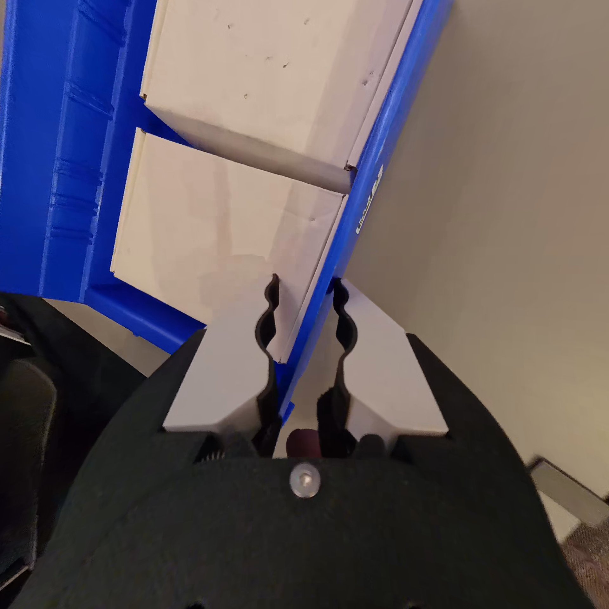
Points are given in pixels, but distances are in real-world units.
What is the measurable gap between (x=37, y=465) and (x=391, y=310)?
333mm

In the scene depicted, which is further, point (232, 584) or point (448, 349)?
point (448, 349)

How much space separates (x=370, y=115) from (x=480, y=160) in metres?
0.095

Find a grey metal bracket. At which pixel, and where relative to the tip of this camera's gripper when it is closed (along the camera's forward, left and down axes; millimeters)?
(566,491), offset (9, -165, 133)

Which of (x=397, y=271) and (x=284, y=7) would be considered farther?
(x=397, y=271)

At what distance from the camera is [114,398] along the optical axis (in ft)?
1.033

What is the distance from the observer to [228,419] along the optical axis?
6.4 centimetres

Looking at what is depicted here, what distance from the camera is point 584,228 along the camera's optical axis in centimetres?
14.7

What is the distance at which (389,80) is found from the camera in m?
0.107

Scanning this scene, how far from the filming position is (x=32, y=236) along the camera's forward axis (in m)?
0.159

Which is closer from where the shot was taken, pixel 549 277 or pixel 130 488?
pixel 130 488

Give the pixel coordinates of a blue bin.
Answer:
(66,165)

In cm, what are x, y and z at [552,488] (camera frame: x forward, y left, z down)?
(16.4, -15.9, 11.8)

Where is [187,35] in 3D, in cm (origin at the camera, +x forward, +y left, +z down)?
(13.1, 6.0, -13.8)

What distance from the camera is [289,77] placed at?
11.9 centimetres

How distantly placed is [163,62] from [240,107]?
0.056 m

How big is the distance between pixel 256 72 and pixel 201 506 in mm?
167

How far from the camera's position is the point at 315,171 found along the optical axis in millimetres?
133

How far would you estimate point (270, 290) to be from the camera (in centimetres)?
11.9
